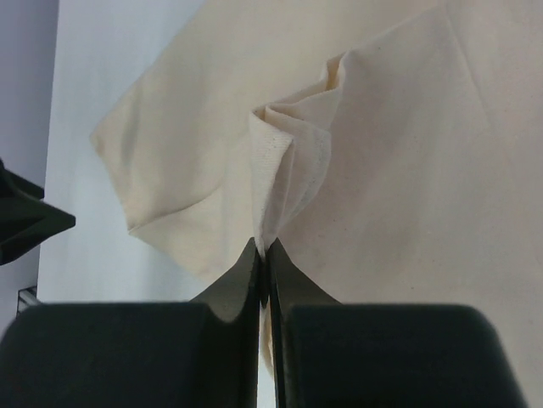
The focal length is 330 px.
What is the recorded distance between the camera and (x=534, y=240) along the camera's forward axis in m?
0.233

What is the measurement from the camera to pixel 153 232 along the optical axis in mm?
424

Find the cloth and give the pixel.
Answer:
(276,182)

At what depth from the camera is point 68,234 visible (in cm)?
51.8

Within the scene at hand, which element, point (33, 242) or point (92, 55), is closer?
point (33, 242)

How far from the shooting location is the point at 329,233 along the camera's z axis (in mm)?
295

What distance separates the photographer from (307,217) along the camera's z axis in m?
0.301

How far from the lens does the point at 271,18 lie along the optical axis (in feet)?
1.061

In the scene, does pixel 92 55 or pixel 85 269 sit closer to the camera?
pixel 92 55

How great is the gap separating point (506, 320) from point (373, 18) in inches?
10.29

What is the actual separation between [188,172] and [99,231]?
0.194m

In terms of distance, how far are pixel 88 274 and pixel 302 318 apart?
1.812 feet

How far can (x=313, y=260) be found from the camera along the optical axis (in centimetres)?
30.1

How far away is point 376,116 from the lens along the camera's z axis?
0.910ft

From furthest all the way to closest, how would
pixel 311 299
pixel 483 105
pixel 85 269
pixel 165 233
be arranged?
pixel 85 269 > pixel 165 233 > pixel 483 105 > pixel 311 299

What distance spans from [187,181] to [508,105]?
314mm

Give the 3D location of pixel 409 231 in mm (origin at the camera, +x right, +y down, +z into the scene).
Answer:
(117, 24, 269)

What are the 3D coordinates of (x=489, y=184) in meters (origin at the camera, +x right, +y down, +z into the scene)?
(0.166, -0.013, 0.244)
